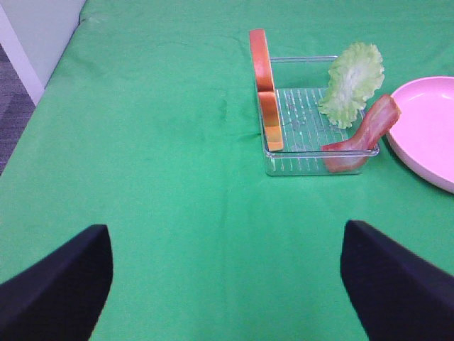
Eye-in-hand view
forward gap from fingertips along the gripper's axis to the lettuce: 14.7 in
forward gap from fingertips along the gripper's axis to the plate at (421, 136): 13.4 in
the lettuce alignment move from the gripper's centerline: Right by 7.1 in, then up by 0.2 in
